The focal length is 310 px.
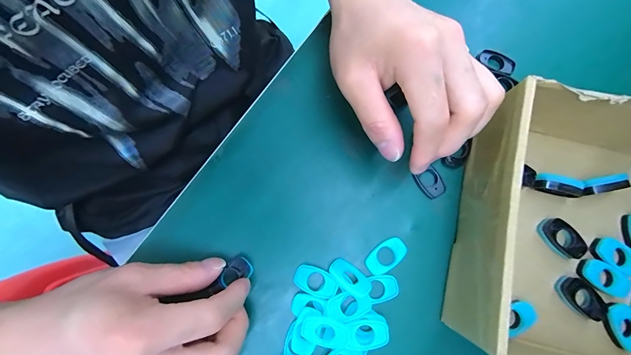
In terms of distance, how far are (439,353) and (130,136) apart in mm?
315

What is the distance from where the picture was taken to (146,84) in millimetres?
264

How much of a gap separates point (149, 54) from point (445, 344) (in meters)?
0.32

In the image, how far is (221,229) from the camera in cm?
24.0

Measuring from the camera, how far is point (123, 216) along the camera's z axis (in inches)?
13.30

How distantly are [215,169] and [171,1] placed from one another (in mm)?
138

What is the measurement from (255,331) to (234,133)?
6.03 inches

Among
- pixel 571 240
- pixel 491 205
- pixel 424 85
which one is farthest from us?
pixel 571 240

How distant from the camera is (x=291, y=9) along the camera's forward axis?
0.54m

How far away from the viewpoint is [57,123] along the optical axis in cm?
22.7

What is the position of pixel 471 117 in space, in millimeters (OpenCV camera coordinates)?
(91, -35, 182)

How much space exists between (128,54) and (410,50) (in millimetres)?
206

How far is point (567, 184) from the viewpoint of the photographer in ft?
0.75

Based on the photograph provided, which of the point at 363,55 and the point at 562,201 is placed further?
the point at 562,201

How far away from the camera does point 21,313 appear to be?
0.546ft

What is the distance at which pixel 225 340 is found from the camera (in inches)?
7.40

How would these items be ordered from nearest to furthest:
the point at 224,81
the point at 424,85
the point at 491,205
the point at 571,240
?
1. the point at 424,85
2. the point at 491,205
3. the point at 571,240
4. the point at 224,81

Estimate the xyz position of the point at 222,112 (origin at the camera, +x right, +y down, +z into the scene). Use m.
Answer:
(-0.101, -0.070, 0.335)

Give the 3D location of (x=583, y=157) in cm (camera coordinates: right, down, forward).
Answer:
(22.2, -1.7, 25.7)

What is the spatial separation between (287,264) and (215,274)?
5.3 centimetres

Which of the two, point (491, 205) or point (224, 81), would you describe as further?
point (224, 81)

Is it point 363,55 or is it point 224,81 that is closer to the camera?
point 363,55

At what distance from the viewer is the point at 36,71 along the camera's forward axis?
0.21 m
